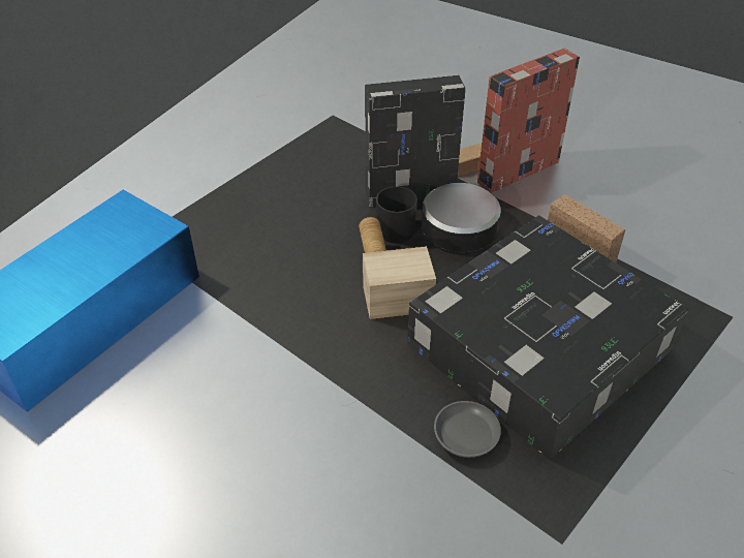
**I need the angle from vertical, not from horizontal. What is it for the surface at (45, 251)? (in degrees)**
90°.

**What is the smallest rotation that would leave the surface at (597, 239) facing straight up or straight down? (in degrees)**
89°.

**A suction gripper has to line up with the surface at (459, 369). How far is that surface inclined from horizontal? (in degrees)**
90°.

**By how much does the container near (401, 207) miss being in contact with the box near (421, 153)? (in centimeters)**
2.4 centimetres.

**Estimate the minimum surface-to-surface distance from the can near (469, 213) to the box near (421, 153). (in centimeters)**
1.2 centimetres.

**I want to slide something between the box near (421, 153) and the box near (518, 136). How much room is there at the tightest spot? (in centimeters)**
3.2 centimetres.

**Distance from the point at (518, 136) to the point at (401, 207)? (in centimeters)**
15.5 centimetres.

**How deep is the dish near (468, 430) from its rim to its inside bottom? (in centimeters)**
0.8 centimetres.

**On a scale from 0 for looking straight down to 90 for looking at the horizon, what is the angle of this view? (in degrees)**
45°.

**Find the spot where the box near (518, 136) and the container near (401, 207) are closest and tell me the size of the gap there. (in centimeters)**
10.7 centimetres.

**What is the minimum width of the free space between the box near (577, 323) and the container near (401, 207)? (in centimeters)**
10.5 centimetres.

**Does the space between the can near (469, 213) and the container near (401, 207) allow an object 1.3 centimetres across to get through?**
No.

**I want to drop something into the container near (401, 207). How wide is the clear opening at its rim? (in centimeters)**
4.1 centimetres.

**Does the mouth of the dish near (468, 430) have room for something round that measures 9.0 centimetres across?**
No.

